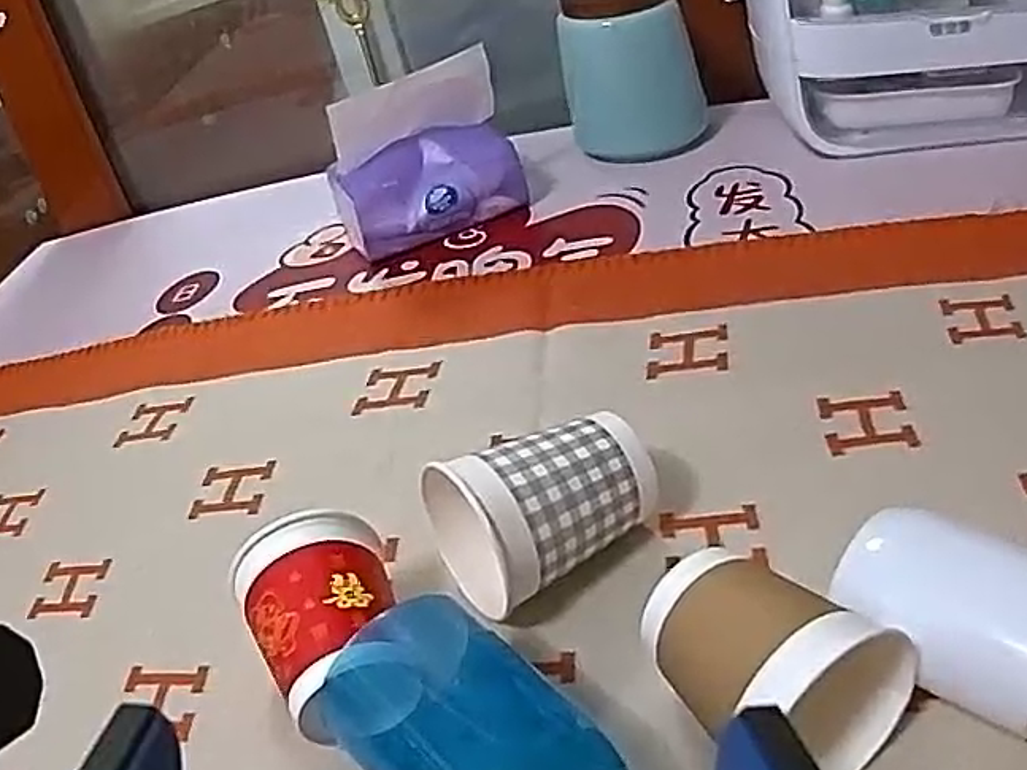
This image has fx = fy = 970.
which is bigger, the blue cup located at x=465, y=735 or the teal jar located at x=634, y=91, in real life?
1. the blue cup 2. the teal jar
=> 2
In the camera's frame, what displacement brings the blue cup located at x=465, y=735 to where the purple tissue pack located at x=448, y=177 is? Give left/right, up/down and forward/back.
1. 0.2in to the left / 11.9in down / 15.1in forward 2. 0.2in to the left / 11.9in up / 15.1in forward
=> 2
the move from the blue cup located at x=465, y=735 to the teal jar located at x=634, y=91 in camera left/right, up/down, forward/back?
1. 5.4in to the left / 14.8in down / 15.2in forward 2. 5.4in to the right / 14.8in up / 15.2in forward 3. 5.4in to the right / 14.8in down / 15.2in forward 4. 5.4in to the left / 14.8in up / 15.2in forward
=> 2
